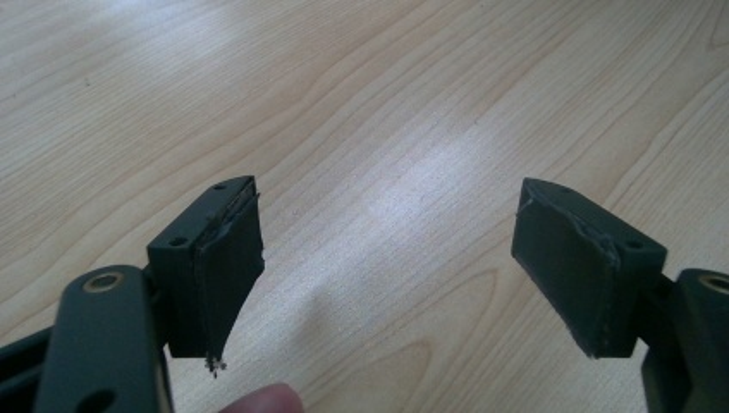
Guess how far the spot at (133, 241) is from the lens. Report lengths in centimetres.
~16 centimetres
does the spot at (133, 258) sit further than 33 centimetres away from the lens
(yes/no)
No
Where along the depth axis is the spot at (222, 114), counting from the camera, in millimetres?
~185 millimetres
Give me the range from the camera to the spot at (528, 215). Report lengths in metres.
~0.10 metres
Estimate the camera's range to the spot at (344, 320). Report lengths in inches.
~6 inches
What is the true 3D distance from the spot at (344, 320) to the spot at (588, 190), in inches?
~5 inches
